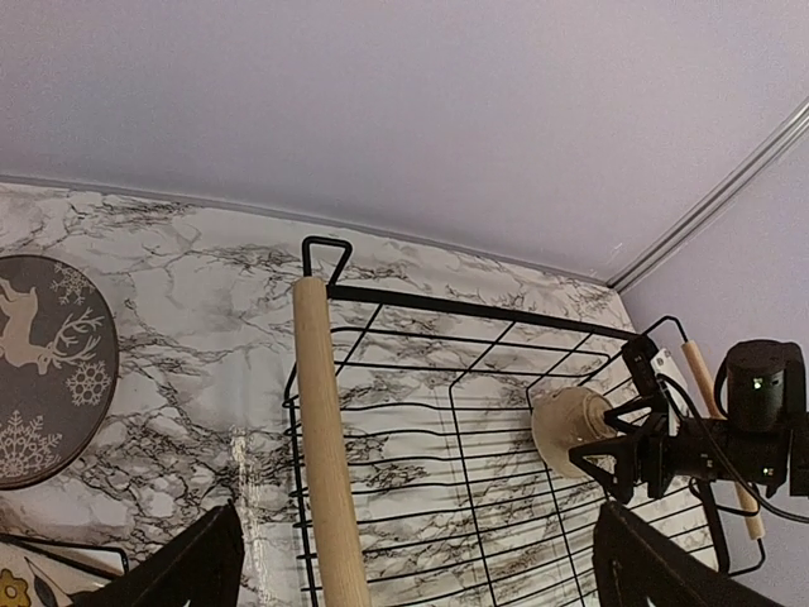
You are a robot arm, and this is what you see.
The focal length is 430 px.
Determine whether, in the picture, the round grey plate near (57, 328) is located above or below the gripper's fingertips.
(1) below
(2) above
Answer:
2
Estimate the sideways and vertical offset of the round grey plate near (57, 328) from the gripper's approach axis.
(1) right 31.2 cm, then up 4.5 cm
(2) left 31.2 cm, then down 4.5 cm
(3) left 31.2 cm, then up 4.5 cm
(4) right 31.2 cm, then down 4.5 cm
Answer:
2
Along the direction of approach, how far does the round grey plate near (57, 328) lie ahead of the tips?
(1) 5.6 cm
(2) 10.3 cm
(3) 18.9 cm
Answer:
3
